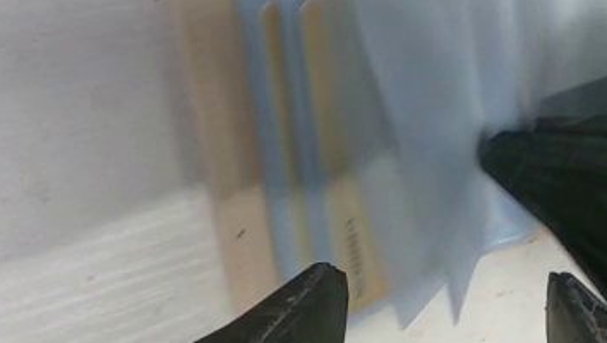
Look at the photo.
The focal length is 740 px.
What is the depth value of the spot at pixel (606, 2)?
Options: 19.8 cm | 12.8 cm
19.8 cm
How far from the camera would you say the spot at pixel (165, 6) is?
Options: 134.9 cm | 16.2 cm | 66.6 cm | 32.8 cm
16.2 cm
How far back from the lens is the spot at pixel (184, 282)?
Options: 19.3 cm | 40.5 cm
19.3 cm
Distance of the spot at pixel (2, 244) from the lens?
Options: 9.2 cm | 17.2 cm
17.2 cm
